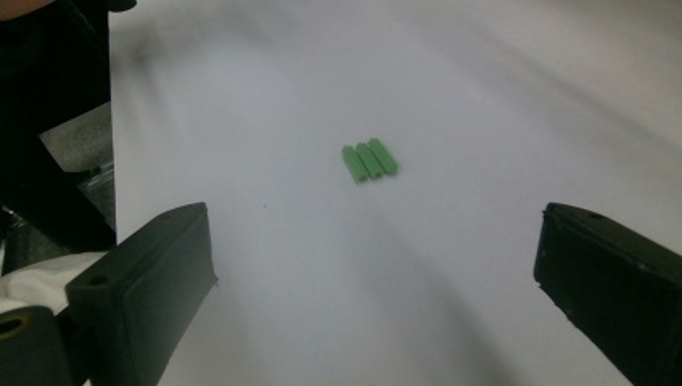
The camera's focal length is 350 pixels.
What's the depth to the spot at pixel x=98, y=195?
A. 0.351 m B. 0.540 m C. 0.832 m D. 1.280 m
D
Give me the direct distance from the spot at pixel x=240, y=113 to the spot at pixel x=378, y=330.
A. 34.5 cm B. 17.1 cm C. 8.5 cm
B
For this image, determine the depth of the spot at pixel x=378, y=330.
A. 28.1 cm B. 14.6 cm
B
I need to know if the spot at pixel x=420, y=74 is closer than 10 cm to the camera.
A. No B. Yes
A
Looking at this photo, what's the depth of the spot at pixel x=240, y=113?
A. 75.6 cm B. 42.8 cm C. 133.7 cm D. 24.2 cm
D
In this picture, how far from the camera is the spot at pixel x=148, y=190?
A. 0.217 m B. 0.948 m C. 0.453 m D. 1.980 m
A
